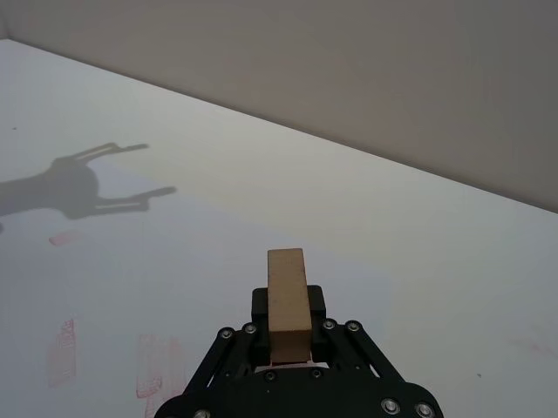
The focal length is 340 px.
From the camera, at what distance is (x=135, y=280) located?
0.227 metres

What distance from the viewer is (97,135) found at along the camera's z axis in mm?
370

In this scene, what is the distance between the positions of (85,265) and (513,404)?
27.6 centimetres

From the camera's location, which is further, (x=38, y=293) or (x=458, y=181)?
(x=458, y=181)

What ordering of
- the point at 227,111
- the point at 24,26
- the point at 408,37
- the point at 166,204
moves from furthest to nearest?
the point at 24,26, the point at 227,111, the point at 408,37, the point at 166,204

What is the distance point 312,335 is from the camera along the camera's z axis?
0.144m

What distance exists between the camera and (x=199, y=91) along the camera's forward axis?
475 mm

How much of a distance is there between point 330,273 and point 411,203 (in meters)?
0.129

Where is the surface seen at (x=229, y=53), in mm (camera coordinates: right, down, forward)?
(-64, -195, 427)

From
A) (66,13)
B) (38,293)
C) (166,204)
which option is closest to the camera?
(38,293)

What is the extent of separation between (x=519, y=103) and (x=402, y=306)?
23.3 centimetres

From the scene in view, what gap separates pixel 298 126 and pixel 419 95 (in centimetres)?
14.6

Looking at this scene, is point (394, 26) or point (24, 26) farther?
point (24, 26)

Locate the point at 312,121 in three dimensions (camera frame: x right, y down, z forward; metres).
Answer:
(0.039, -0.107, 0.420)

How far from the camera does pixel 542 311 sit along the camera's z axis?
0.240 meters

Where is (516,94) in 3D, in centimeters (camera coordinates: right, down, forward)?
(21.9, -10.7, 31.5)

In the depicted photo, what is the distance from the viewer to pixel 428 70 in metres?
0.337

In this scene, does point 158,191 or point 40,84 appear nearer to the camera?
point 158,191

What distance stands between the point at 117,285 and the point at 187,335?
6.2cm

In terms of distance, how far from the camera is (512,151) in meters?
0.338

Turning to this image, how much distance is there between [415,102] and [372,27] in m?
0.087

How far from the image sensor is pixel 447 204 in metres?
0.329

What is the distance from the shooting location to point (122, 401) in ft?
0.557
